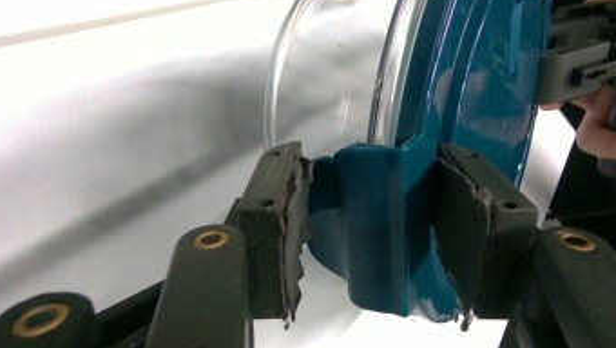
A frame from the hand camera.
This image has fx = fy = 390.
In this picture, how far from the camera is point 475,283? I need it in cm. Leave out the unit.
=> 7.2
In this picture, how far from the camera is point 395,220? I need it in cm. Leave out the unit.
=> 9.1
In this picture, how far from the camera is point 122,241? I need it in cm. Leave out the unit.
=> 16.1
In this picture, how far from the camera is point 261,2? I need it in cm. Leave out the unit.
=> 26.8
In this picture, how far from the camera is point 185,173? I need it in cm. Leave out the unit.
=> 18.7
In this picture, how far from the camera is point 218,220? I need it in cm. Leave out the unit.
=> 18.4
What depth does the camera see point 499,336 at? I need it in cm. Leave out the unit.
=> 24.0
